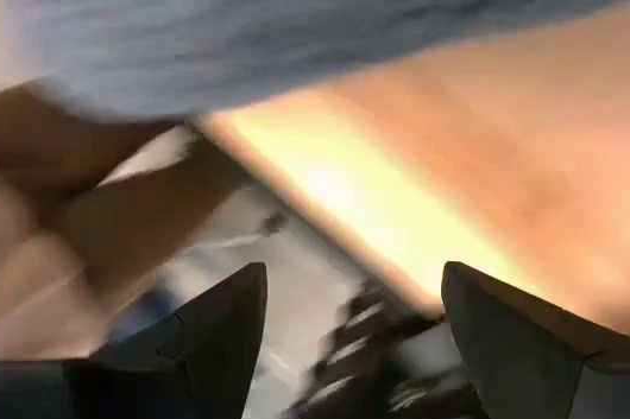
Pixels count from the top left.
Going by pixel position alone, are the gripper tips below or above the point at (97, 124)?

The gripper tips appear below the point at (97, 124) in the picture.

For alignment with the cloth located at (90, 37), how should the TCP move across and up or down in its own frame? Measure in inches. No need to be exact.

It's 4 in left and 3 in up.

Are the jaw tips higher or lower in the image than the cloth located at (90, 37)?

The jaw tips are lower in the image.

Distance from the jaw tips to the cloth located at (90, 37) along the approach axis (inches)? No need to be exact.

3 in in the pointing direction.

